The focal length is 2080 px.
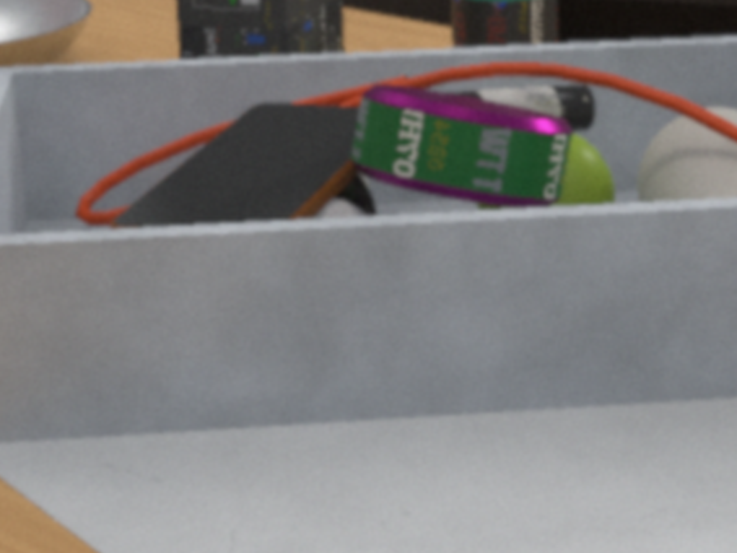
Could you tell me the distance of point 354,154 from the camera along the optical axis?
0.82 meters

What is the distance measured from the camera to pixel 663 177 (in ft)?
2.84

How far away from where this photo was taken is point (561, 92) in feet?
2.99

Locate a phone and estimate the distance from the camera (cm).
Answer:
(255, 170), 83.8 cm

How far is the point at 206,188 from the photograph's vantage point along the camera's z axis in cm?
82.4

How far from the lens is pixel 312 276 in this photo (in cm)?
74.4

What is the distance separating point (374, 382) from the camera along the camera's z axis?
0.76 meters
